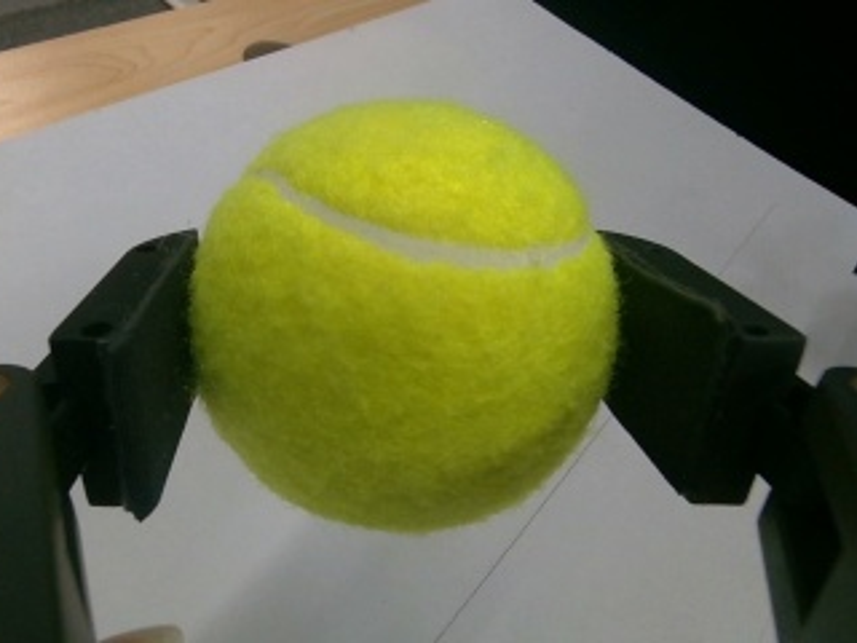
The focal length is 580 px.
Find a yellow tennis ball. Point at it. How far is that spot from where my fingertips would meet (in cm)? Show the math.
Where the fingertips would meet: at (381, 296), depth: about 10.8 cm
Yellow tennis ball: at (403, 314), depth: about 7.7 cm
Ahead = object depth - fingertip depth = 7.7 - 10.8 = -3.1 cm
Right of the fingertips: about 0.1 cm
Down from the fingertips: about 0.4 cm
Straight-line distance = sqrt(ahead^2 + right^2 + down^2) = sqrt((-3.1)^2 + 0.1^2 + 0.4^2) = 3.1 cm
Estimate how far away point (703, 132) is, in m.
0.452
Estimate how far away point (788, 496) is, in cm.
7.4
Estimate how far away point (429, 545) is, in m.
0.219
